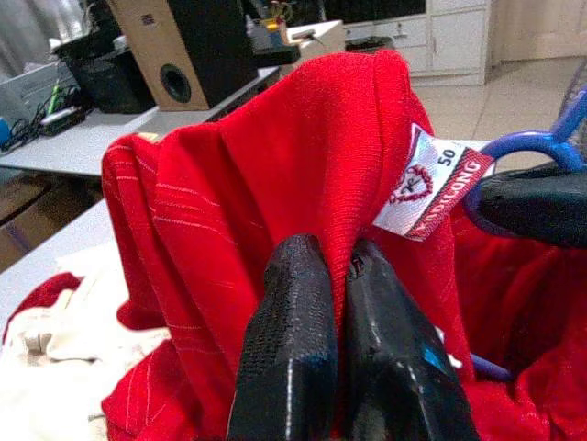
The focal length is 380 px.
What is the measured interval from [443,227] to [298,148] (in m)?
0.049

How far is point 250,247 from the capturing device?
14.4 centimetres

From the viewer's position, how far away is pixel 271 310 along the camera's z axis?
0.065 metres

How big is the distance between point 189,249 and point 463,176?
97 millimetres

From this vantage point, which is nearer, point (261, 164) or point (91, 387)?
point (261, 164)

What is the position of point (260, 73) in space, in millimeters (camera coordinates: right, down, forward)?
(-112, -470, 1188)

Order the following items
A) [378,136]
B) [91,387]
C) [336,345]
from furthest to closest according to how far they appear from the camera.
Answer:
[91,387]
[378,136]
[336,345]

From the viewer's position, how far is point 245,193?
143mm

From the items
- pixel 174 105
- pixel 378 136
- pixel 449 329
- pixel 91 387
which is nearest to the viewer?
pixel 378 136

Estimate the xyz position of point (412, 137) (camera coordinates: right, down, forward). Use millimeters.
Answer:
(29, -20, 91)

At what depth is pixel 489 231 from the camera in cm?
15.4

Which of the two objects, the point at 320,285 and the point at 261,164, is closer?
the point at 320,285

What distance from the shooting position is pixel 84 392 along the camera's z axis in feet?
1.071

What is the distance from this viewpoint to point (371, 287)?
2.65 inches

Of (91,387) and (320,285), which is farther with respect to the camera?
(91,387)

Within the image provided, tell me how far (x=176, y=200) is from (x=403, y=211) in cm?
8.8

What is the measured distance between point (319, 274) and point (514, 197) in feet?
0.350

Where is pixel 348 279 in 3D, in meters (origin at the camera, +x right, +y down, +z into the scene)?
(0.010, 0.012, 0.073)

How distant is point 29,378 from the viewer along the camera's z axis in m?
0.351

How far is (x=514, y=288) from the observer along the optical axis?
0.648 ft

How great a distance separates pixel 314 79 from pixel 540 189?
9.6cm

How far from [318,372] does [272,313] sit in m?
0.013

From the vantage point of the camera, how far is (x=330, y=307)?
6.6 centimetres
